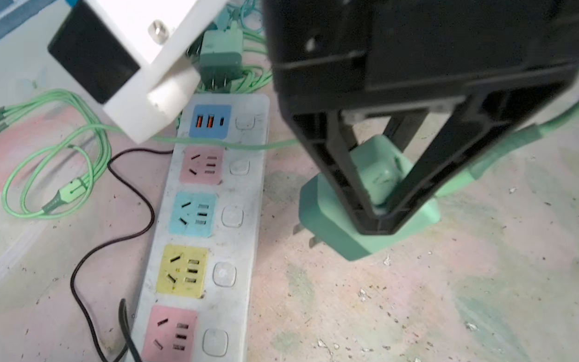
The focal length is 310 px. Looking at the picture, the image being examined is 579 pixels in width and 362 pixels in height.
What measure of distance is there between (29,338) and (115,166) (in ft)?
0.517

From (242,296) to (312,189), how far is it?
9.5 cm

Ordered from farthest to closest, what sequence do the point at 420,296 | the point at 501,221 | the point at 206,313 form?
the point at 501,221 > the point at 420,296 > the point at 206,313

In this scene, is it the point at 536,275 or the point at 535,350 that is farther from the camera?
the point at 536,275

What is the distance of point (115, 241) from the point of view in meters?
0.240

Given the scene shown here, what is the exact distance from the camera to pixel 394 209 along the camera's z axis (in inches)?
5.18

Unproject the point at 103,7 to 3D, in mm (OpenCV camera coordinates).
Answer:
(-58, -50, 91)

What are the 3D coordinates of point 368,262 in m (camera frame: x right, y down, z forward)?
(0.057, 0.060, 0.254)

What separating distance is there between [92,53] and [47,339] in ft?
0.745

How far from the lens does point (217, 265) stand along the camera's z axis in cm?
21.1

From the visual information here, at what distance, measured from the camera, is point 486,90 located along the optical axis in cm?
8.0

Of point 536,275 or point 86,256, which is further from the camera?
point 536,275

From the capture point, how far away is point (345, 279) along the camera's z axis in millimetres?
246

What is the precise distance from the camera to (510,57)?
7.2 centimetres

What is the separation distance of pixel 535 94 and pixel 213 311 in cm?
18.2

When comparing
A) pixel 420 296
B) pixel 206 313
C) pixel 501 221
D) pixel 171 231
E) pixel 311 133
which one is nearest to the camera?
pixel 311 133

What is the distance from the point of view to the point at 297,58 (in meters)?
0.068

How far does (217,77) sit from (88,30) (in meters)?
0.226

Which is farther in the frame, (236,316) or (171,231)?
(171,231)

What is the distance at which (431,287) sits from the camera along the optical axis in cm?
24.9

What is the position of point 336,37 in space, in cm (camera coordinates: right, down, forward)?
(0.8, -2.5, 6.6)

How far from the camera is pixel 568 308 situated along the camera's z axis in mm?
250

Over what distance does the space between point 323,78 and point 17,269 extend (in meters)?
0.305
